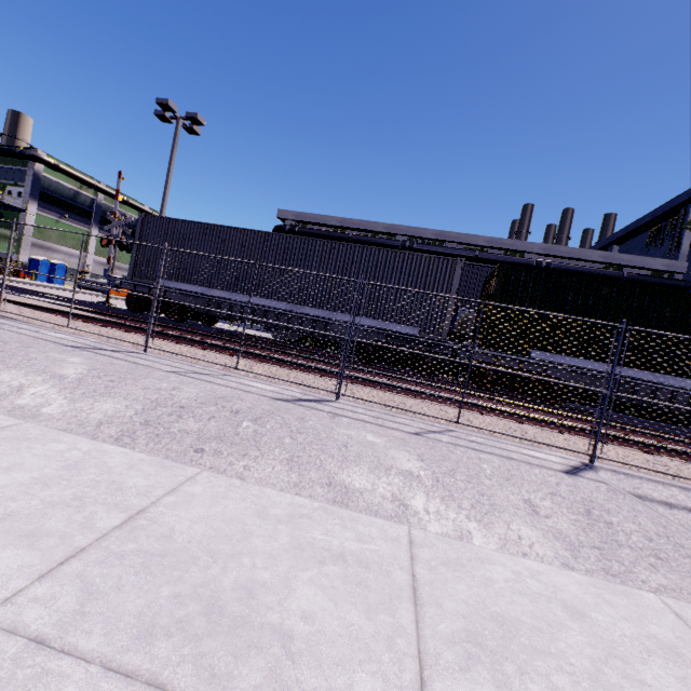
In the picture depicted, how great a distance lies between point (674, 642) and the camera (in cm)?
155

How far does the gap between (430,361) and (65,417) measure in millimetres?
9295

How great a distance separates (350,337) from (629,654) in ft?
16.5

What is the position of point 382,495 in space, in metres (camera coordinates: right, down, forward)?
(0.36, 1.43, 3.30)

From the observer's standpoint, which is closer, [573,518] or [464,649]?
[464,649]

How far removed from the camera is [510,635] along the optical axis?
140 centimetres

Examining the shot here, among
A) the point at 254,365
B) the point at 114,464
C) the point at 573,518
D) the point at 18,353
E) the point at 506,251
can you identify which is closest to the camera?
the point at 114,464

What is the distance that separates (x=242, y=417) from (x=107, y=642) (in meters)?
3.23

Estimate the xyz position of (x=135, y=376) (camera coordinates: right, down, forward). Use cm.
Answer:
(-306, 45, 504)

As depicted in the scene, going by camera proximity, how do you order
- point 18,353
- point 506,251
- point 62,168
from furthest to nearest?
point 62,168
point 506,251
point 18,353

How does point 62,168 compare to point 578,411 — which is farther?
point 62,168

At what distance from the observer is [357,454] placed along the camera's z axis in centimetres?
385

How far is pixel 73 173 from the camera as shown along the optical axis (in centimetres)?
4284

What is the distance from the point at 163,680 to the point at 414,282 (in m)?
11.1

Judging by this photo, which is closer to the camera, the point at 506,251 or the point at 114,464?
the point at 114,464

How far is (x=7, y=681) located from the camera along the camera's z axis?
900mm

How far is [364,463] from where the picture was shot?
3705 mm

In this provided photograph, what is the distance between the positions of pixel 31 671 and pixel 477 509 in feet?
10.7

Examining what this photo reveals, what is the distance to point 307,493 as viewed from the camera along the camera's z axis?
320 cm

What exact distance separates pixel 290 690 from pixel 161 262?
7448 millimetres

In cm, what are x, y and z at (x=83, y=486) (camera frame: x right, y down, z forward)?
(-138, 74, 182)

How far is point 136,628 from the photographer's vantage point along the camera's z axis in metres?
1.11

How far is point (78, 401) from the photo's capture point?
4.12 meters
